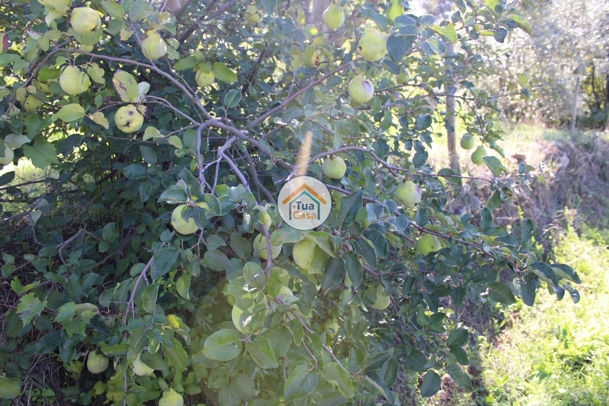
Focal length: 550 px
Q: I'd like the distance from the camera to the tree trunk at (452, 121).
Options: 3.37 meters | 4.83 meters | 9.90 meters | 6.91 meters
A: 4.83 meters
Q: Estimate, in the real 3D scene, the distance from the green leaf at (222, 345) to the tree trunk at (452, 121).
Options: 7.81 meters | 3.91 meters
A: 3.91 meters
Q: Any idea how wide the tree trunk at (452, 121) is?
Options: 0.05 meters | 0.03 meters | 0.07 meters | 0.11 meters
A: 0.07 meters
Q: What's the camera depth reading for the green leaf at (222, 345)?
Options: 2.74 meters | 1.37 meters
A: 1.37 meters
